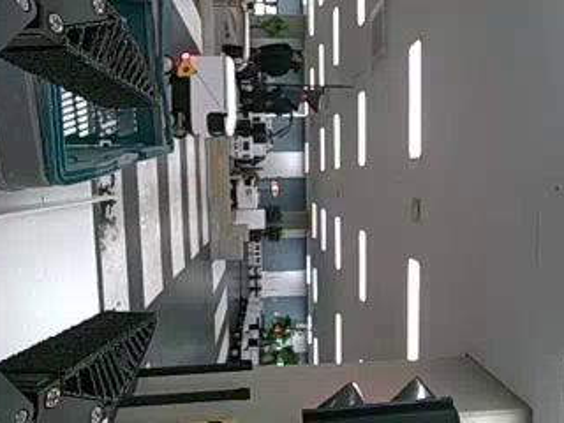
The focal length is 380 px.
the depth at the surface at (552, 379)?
2.2 metres.

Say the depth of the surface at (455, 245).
3.4 metres.

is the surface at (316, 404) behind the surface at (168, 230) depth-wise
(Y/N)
N.

